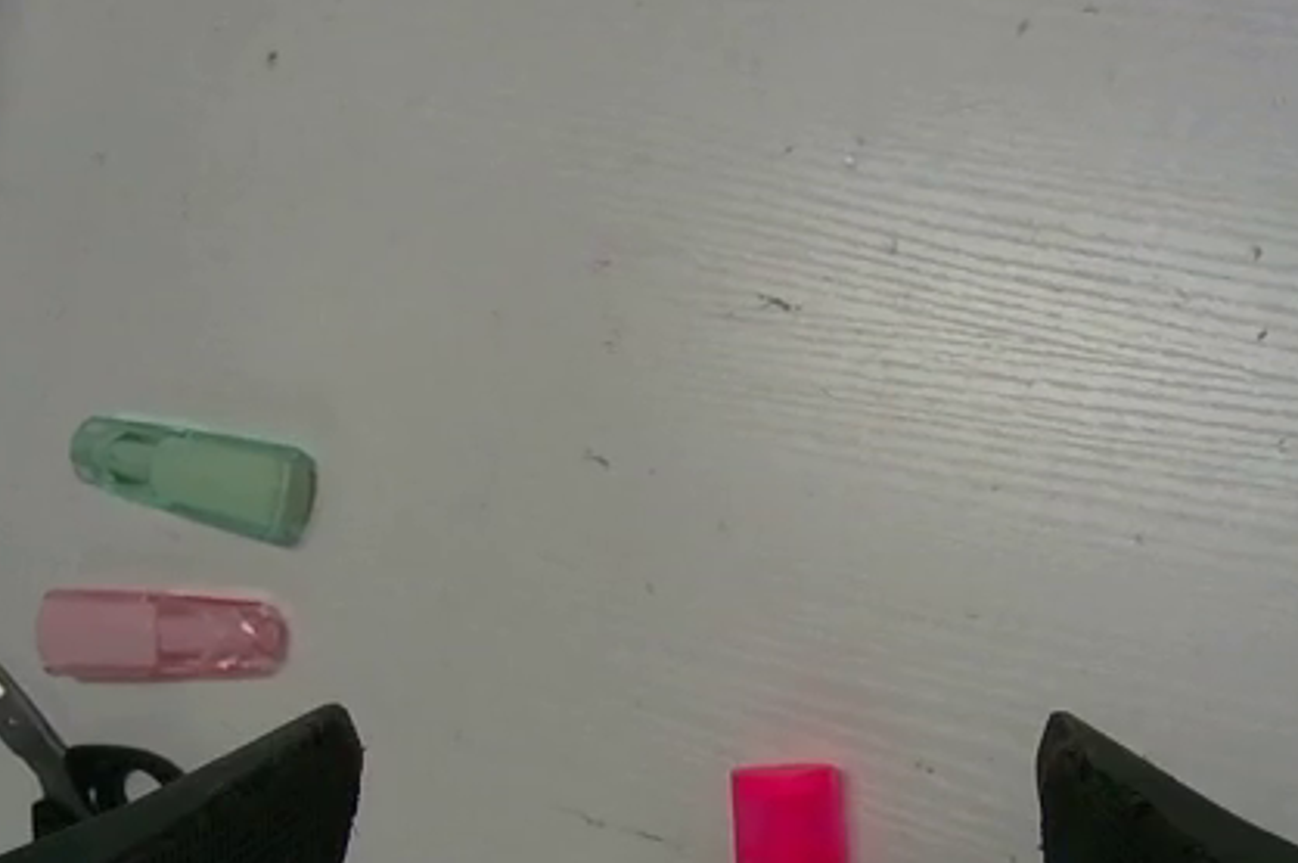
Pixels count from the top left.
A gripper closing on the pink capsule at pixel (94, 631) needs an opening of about 0.025 m.
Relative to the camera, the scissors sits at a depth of 0.370 m.
